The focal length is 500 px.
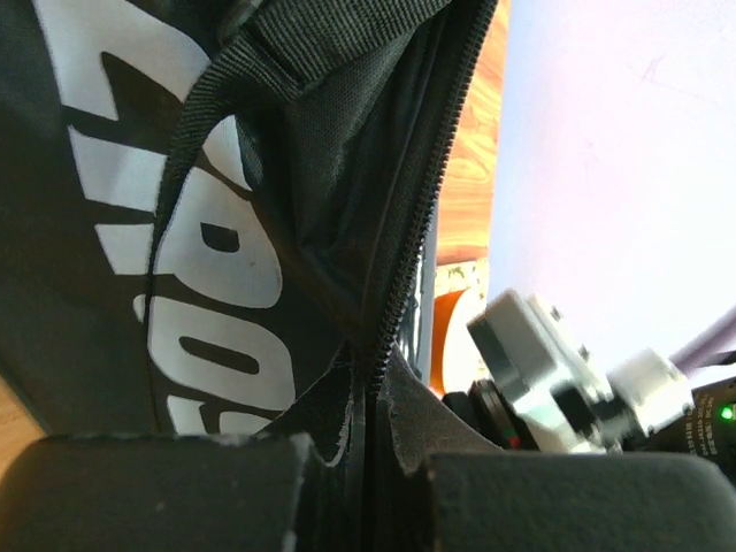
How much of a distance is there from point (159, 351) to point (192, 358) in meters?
0.015

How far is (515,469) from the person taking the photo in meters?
0.031

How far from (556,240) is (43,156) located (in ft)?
2.427

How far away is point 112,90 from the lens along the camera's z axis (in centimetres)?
18.0

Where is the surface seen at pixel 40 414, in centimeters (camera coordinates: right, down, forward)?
(-13.3, 5.6, 20.1)

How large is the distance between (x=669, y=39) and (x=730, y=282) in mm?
353

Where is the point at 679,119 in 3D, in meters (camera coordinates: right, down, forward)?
(0.442, -0.223, 0.695)

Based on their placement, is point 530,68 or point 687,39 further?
point 530,68

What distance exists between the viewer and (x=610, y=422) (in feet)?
0.558

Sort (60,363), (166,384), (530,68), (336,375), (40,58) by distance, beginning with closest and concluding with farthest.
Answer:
(336,375) → (40,58) → (60,363) → (166,384) → (530,68)

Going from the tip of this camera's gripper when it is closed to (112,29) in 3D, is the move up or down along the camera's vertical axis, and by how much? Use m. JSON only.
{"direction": "up", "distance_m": 0.105}

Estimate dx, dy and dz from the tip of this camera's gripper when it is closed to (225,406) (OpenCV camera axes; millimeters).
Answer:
(-65, 41, 77)

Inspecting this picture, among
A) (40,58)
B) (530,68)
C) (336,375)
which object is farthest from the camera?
(530,68)

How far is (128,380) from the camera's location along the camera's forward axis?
0.730 feet

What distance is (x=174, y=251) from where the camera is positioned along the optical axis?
0.200 meters

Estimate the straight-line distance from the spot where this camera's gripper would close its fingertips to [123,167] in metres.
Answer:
0.120

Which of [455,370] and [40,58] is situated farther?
[455,370]

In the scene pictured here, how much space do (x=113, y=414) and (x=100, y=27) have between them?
6.23 inches

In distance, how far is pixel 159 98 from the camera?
188mm

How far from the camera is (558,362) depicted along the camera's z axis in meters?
0.160

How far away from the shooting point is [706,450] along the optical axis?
0.191m

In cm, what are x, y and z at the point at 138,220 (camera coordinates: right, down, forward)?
(-9.2, -2.2, 20.0)

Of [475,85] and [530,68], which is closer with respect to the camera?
[475,85]

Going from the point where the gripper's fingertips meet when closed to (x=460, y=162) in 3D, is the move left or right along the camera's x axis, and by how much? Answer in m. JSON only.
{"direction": "right", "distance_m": 0.115}

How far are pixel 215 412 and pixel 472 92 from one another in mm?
538

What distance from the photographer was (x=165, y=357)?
0.222 meters

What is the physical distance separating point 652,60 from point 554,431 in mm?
728
